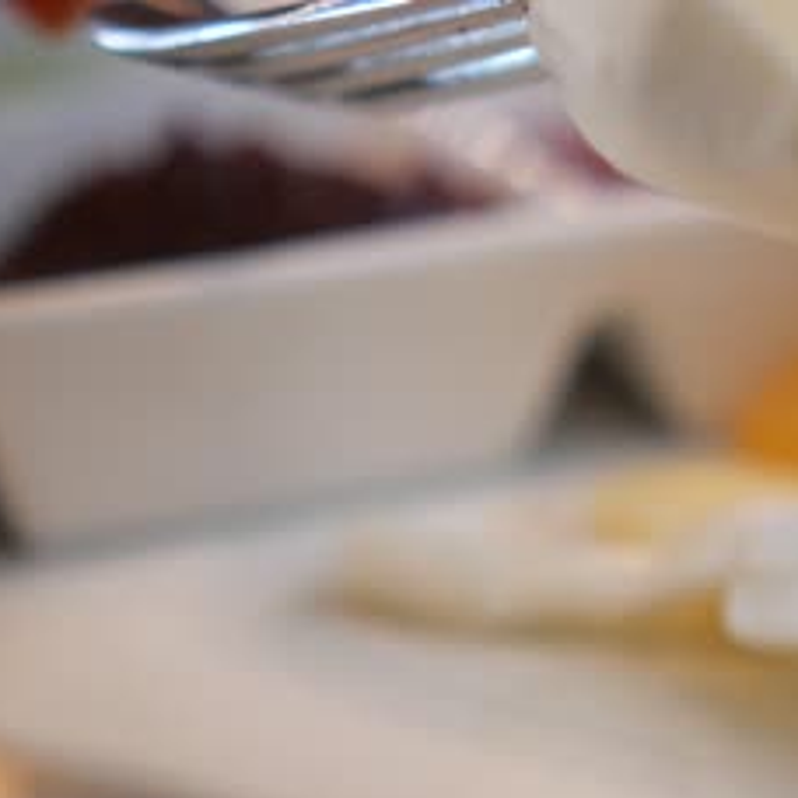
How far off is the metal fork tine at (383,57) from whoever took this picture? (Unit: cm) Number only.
28.6
